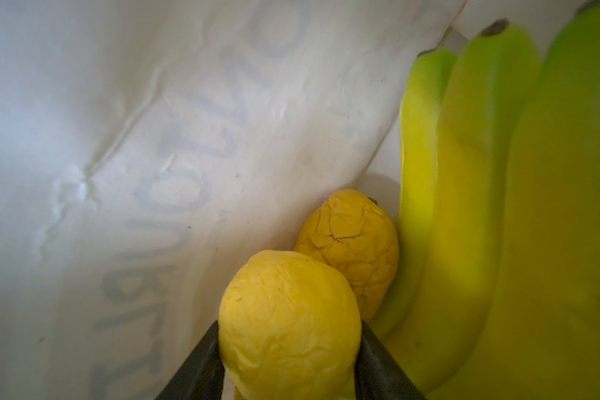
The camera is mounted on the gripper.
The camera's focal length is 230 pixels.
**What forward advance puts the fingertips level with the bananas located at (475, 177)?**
~1.0 cm.

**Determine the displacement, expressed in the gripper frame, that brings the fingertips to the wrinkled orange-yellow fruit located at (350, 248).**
2.8 cm to the right, 2.7 cm up, 1.7 cm forward.

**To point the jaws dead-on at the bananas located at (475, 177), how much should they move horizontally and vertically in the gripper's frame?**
6.4 cm to the right, 5.9 cm up.

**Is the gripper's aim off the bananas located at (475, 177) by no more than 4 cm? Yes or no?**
No.

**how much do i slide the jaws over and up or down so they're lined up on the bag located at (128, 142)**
4.0 cm to the left, 7.4 cm up.

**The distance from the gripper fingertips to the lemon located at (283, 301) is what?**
~3.1 cm.

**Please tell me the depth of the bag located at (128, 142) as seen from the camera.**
~5.9 cm.

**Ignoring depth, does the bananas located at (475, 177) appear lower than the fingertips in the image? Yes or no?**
No.

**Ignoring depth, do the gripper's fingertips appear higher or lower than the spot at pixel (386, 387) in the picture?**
Higher.

